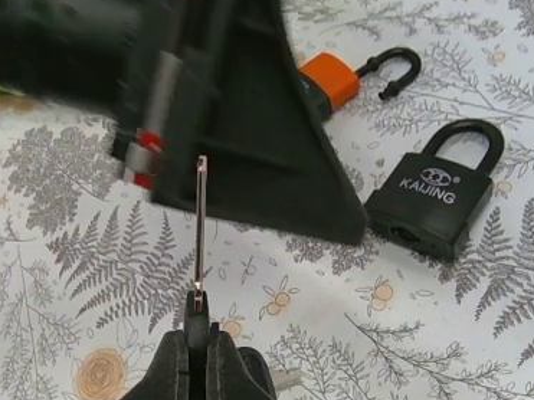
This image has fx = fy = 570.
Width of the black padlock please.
Looks like 5.2 centimeters.
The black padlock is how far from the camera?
30.5 centimeters from the camera.
